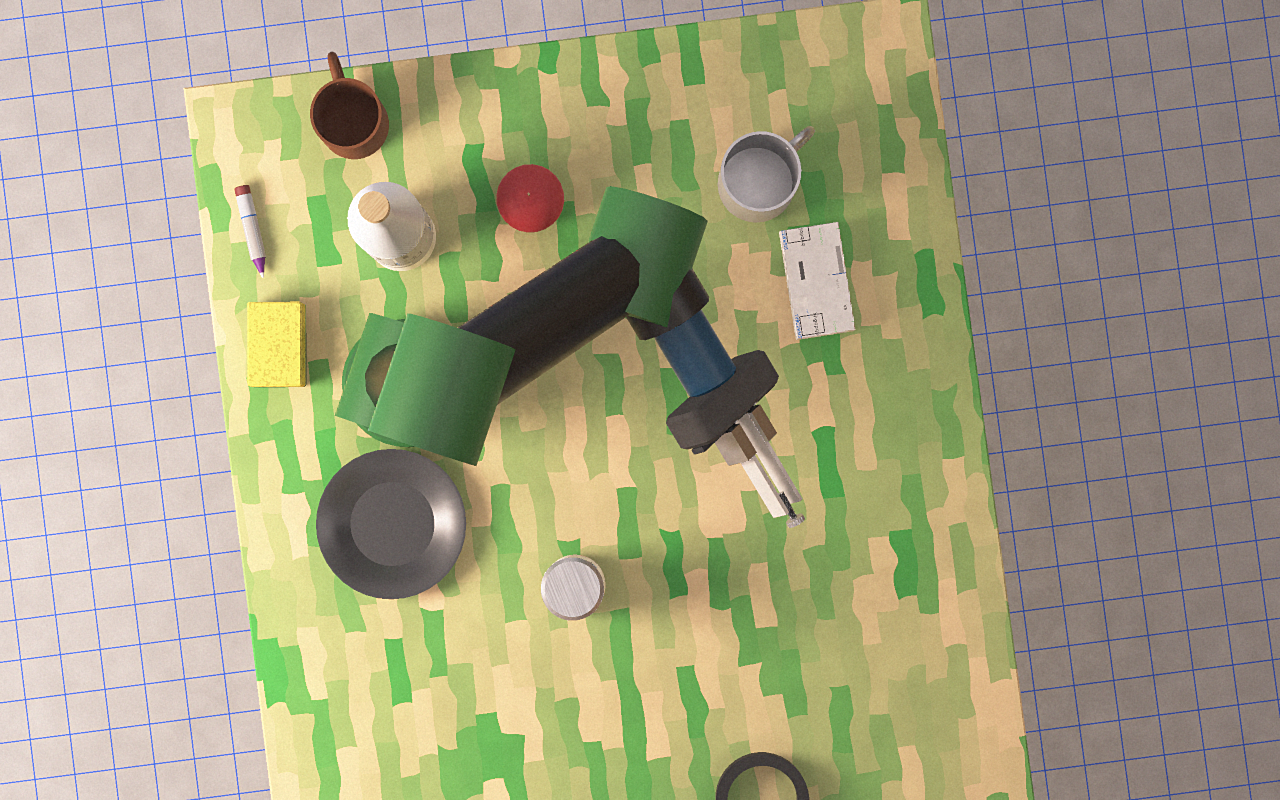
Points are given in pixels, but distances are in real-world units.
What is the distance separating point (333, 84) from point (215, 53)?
0.799m

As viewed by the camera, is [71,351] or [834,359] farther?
[71,351]

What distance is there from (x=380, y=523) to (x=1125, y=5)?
1.347 m

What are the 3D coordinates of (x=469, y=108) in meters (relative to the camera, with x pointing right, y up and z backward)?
(-0.187, 0.320, -2.841)

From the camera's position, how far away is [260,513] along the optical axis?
2826 mm

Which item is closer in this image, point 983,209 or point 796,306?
point 796,306

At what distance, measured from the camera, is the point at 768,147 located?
9.248 feet

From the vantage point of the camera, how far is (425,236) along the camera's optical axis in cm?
271.7

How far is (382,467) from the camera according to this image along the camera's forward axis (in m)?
2.815

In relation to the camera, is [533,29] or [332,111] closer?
[332,111]

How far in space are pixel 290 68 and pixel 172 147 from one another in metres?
0.192

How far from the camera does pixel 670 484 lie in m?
2.827

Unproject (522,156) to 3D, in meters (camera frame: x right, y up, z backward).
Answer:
(-0.129, 0.267, -2.840)

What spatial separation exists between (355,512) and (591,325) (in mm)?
480

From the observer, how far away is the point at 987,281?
350.2 centimetres

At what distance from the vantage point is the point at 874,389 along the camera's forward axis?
2.831m

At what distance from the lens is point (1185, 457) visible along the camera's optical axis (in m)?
3.494
